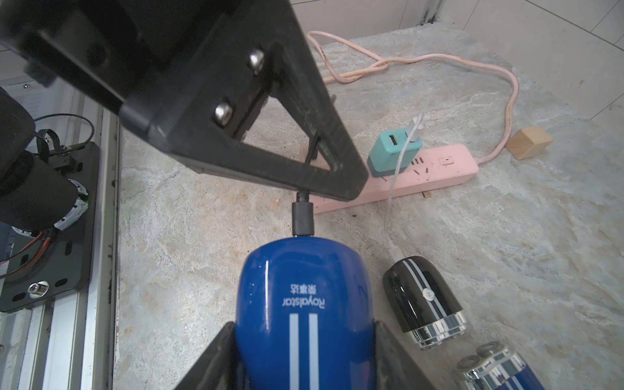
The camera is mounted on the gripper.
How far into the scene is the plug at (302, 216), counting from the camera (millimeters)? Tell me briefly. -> Roughly 95 mm from the viewpoint.
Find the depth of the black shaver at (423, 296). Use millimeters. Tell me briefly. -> That's 192 mm.
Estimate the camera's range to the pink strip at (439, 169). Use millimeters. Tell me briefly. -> Roughly 265 mm.
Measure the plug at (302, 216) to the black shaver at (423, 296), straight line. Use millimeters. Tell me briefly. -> Straight line: 160 mm.
